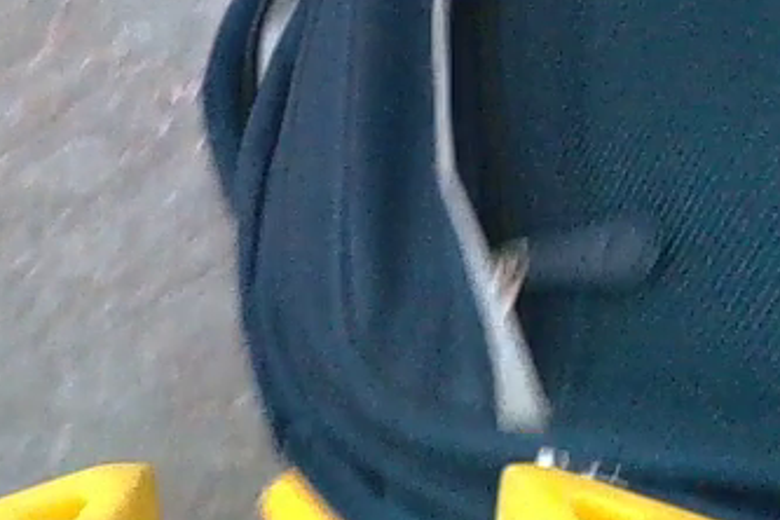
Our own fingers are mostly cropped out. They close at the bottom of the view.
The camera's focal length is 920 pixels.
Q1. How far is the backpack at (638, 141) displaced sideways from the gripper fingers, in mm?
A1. right by 71 millimeters

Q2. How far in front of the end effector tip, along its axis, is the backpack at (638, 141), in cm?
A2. approximately 12.3 centimeters

